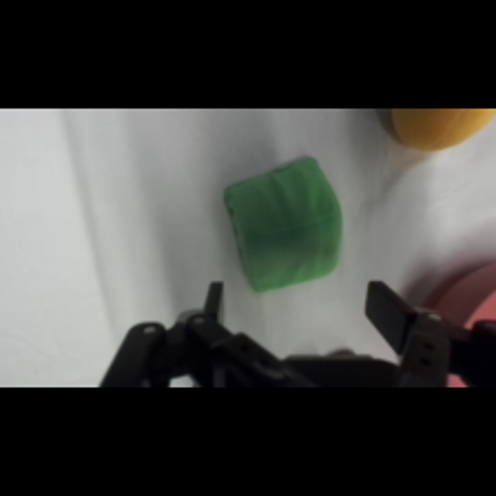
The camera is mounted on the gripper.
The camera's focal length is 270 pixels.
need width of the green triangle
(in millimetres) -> About 78 mm.
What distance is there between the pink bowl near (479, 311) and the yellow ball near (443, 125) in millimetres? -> About 130 mm.
